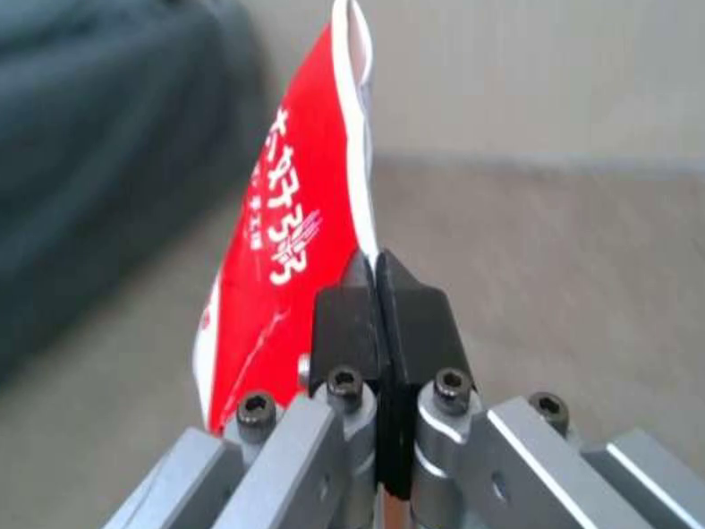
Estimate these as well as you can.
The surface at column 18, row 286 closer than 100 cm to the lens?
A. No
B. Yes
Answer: B. Yes
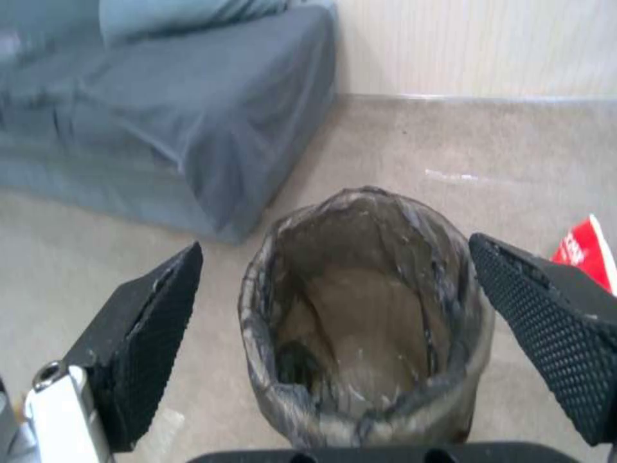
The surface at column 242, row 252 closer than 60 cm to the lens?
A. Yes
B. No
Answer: B. No
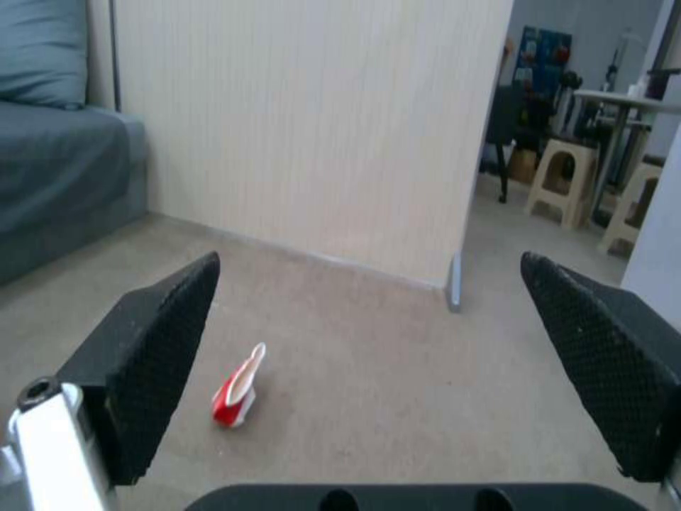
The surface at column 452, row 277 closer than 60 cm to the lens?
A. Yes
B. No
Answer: B. No
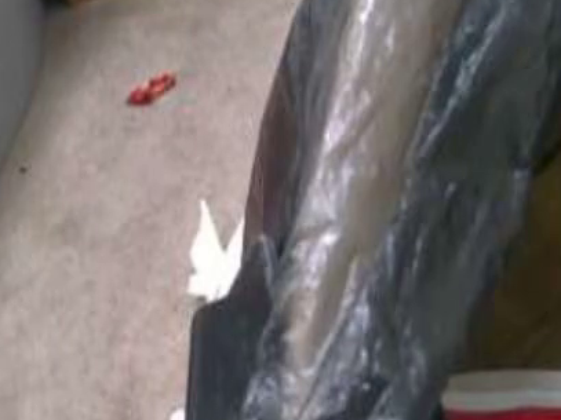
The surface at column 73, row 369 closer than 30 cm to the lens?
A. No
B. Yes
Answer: A. No
